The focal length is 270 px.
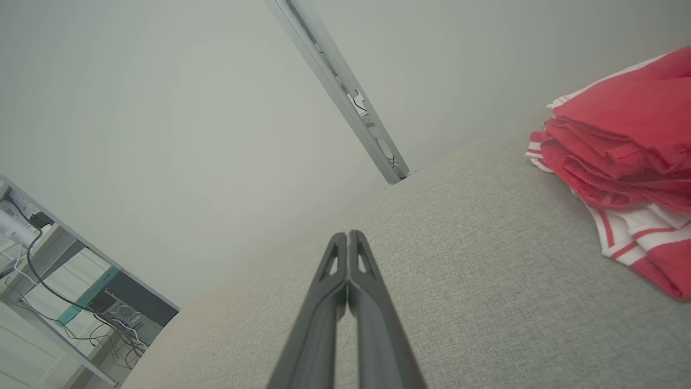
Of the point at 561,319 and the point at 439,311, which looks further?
the point at 439,311

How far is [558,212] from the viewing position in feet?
0.72

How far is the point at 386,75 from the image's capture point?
63.4 centimetres

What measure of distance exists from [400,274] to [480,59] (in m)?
0.59

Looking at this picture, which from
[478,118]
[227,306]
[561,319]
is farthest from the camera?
[478,118]

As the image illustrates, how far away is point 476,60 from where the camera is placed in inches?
23.70

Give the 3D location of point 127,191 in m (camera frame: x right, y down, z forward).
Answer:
(-0.677, -0.075, 0.812)

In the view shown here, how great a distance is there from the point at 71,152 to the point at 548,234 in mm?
1126

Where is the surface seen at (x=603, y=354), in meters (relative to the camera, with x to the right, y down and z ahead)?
(0.143, 0.077, 0.141)

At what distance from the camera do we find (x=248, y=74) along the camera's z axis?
644 mm

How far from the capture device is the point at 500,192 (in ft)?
0.91

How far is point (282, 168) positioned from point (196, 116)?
0.841ft

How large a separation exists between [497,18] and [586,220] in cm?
57.5

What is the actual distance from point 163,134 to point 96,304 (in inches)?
44.70

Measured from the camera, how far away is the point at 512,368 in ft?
0.53

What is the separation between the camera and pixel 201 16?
1.923ft

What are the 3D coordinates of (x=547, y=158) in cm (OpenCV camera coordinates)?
(18.5, -5.3, 24.1)

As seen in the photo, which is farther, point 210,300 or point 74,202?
point 74,202

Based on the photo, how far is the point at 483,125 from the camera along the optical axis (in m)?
0.68

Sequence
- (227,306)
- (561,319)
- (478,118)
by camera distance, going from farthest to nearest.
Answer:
(478,118)
(227,306)
(561,319)

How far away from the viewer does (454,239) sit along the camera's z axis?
26.5cm

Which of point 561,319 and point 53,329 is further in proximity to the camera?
point 53,329

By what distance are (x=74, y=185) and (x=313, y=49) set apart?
852mm
